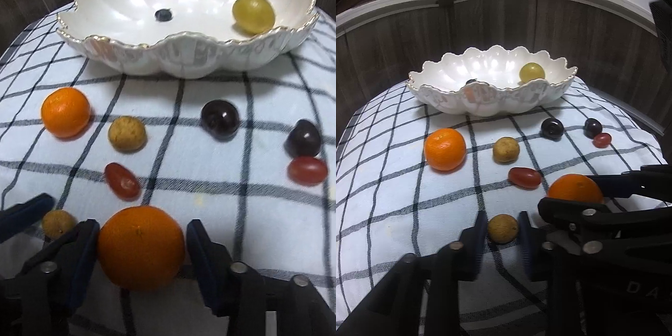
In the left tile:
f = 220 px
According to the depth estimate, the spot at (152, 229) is 10.0 centimetres from the camera.
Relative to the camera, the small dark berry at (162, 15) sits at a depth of 23.6 centimetres.
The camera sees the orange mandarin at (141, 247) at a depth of 9.5 centimetres.
